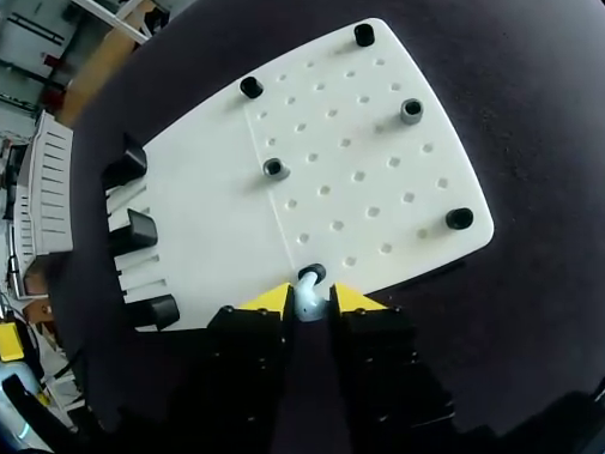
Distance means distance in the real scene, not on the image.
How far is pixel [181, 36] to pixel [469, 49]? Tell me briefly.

The distance from pixel [181, 36] to pixel [469, 49] is 27.3 cm.

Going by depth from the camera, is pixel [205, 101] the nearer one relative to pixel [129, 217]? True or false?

false

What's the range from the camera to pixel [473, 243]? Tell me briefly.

In camera coordinates, pixel [473, 243] has a depth of 11.0 cm.

